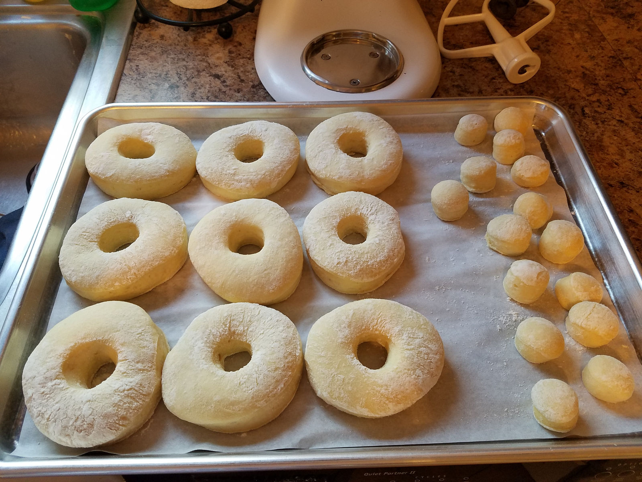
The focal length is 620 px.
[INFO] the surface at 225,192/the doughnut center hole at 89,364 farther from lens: The surface at 225,192
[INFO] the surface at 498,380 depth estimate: 16.8in
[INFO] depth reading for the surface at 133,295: 18.1in
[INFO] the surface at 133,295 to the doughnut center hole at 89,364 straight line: 2.4in
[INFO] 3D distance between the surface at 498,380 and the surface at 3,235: 17.2in
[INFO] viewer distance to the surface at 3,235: 21.8in
